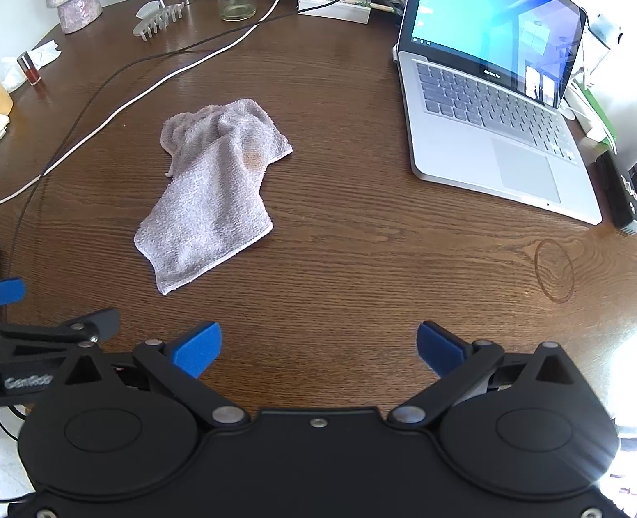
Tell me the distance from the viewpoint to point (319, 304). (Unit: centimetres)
24.2
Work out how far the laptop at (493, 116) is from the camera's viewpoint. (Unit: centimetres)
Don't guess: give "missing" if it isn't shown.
32.4
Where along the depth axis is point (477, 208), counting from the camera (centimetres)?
28.6
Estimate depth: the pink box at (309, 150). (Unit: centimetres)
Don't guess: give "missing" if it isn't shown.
missing
